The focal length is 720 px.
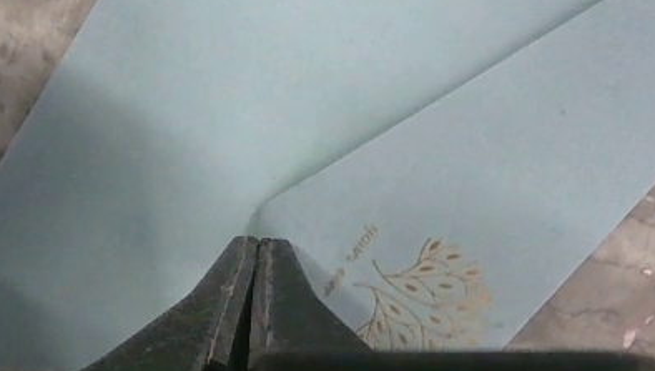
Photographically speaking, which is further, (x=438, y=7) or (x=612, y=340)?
(x=612, y=340)

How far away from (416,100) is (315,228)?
3.4cm

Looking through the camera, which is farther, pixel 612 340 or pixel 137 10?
pixel 612 340

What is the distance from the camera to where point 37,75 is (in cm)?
14.5

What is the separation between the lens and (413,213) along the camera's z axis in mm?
151

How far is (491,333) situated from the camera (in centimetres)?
15.9

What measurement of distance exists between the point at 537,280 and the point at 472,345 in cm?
2.0

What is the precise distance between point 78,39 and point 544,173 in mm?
97

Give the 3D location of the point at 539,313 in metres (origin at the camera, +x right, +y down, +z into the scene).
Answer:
(0.045, 0.027, 0.158)

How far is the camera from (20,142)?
148mm

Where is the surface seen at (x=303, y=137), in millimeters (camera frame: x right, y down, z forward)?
(-5, -10, 146)

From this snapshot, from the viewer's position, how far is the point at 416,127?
0.145 m

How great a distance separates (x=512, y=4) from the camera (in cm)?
13.7

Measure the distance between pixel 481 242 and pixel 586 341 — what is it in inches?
1.31

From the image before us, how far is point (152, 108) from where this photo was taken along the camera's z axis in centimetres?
14.5

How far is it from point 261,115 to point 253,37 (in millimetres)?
16

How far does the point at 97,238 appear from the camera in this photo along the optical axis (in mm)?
155

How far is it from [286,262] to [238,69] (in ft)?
0.136

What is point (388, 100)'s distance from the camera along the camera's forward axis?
0.470 feet

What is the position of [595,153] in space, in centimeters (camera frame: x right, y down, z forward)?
(5.3, -0.6, 14.6)
